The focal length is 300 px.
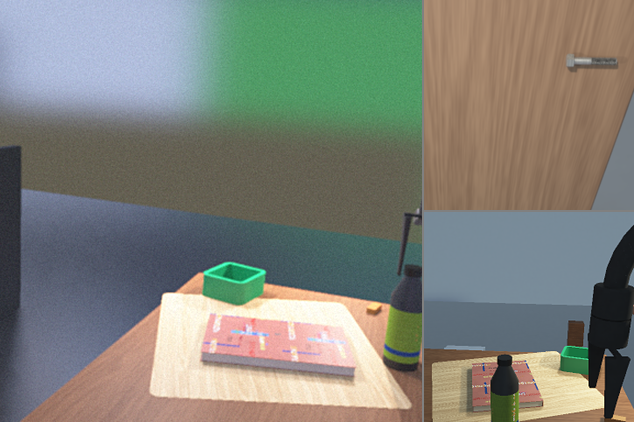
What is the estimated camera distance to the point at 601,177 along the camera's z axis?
0.25 meters

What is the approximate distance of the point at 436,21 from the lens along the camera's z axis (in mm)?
182

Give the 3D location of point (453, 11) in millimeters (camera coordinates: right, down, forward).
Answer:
(-45, -56, 179)

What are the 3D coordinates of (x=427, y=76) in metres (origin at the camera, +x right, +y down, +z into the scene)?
(-0.068, -0.020, 0.201)

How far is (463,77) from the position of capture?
0.660 ft

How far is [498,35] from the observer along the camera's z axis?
186 mm

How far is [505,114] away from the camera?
0.22 meters

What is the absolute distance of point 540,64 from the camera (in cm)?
19.6

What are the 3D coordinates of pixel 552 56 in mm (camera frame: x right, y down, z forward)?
(15, -32, 193)

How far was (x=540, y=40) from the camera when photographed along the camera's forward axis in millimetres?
188

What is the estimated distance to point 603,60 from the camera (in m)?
0.19

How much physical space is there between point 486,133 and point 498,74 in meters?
0.05

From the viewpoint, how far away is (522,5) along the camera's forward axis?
6.97 inches
